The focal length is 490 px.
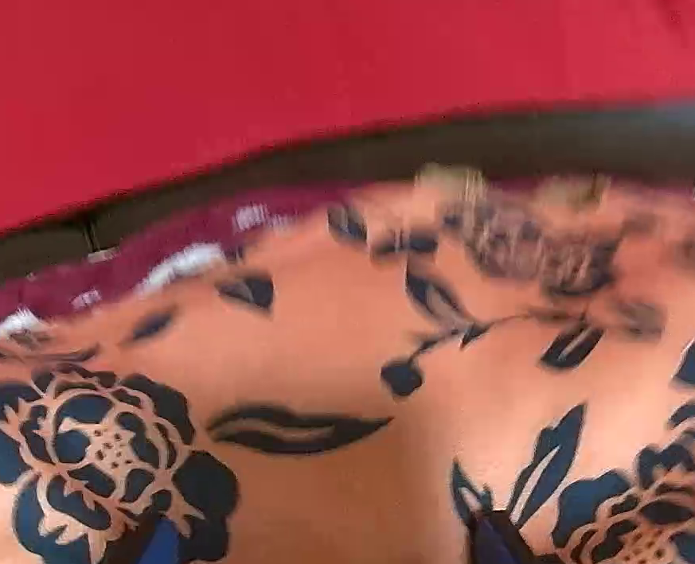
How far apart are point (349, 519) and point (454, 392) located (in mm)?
47

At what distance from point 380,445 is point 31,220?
0.945ft

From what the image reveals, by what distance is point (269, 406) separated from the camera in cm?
13.4

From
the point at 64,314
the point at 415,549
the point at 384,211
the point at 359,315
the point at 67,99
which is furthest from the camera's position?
the point at 67,99

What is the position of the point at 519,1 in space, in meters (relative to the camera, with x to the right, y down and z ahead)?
(0.129, -0.221, 0.318)

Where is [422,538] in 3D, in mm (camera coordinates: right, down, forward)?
(19, 63, 109)

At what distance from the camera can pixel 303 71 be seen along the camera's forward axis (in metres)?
0.302

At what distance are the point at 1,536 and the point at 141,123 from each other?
0.265 metres

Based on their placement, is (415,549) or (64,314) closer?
(415,549)

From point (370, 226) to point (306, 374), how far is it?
7.1 cm

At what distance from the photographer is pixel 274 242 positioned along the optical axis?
19.0cm

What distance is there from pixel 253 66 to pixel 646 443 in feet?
0.965

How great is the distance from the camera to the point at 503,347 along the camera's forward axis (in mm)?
146

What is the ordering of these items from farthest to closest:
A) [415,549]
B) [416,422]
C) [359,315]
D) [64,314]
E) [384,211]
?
[64,314] → [384,211] → [359,315] → [416,422] → [415,549]

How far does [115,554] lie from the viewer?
0.081 m

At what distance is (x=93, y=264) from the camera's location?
273 mm

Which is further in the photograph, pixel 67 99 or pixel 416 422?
pixel 67 99

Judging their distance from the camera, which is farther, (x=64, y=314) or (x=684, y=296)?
(x=64, y=314)

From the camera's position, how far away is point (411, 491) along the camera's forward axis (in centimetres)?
11.7

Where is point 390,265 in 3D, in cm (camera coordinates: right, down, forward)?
(1.5, -0.6, 17.2)

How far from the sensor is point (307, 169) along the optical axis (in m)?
0.314

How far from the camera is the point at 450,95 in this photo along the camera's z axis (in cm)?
32.1

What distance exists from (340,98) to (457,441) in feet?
0.814
